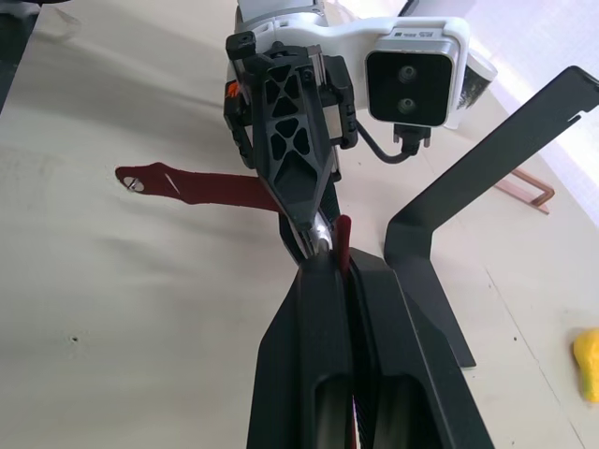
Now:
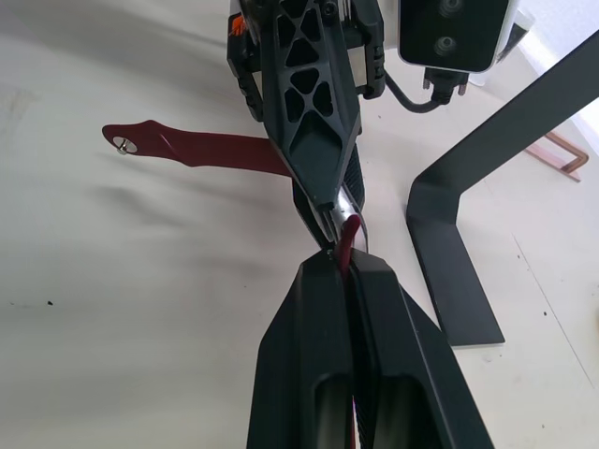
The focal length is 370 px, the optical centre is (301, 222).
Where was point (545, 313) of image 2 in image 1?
[515, 339]
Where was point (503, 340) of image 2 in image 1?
[474, 364]
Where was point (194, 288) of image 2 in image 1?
[195, 323]
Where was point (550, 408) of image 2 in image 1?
[520, 426]
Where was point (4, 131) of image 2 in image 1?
[35, 192]
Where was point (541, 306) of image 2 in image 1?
[511, 332]
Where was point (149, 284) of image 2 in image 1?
[157, 320]
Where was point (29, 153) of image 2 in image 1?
[55, 210]
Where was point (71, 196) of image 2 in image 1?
[90, 246]
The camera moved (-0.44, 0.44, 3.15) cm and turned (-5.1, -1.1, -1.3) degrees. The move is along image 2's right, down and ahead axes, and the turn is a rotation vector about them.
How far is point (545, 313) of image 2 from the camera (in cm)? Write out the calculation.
Match in image 1: (515, 339)
Lens distortion: small
With the camera's turn undone = (515, 339) rotated by (5.1, 1.1, 1.3) degrees = (517, 310)
Disparity in x = 517 − 545 = -28 px
Pixels from centre = 517 − 301 = 216 px
Depth = (focal length × move right − pixels from centre × move ahead) ÷ disparity = (370 × (-0.44) − 216 × 3.15) ÷ (-28) = (-162.8 − 680.4) ÷ (-28) = -843.2 ÷ (-28) = 30.1 cm
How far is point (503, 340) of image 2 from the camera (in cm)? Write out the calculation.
Match in image 1: (474, 364)
Lens distortion: small
With the camera's turn undone = (474, 364) rotated by (5.1, 1.1, 1.3) degrees = (475, 332)
Disparity in x = 475 − 503 = -28 px
Pixels from centre = 475 − 301 = 174 px
Depth = (focal length × move right − pixels from centre × move ahead) ÷ disparity = (370 × (-0.44) − 174 × 3.15) ÷ (-28) = (-162.8 − 548.1) ÷ (-28) = -710.9 ÷ (-28) = 25.4 cm
